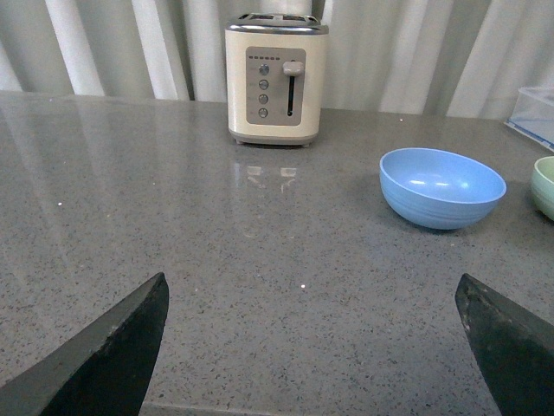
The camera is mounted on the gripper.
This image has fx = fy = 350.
[request] How far to the side of the end effector does the green bowl @ x=547, y=195 lie? [centimetres] A rough figure will do.
[reply] 31 centimetres to the right
[request] Is the blue bowl @ x=441, y=190 less than 20 centimetres away from the gripper tips or not?
[reply] no
[request] What is the forward (approach-axis) distance from the jaw tips to the green bowl @ x=547, y=195? [centimetres] A rough figure will do.
[reply] 28 centimetres
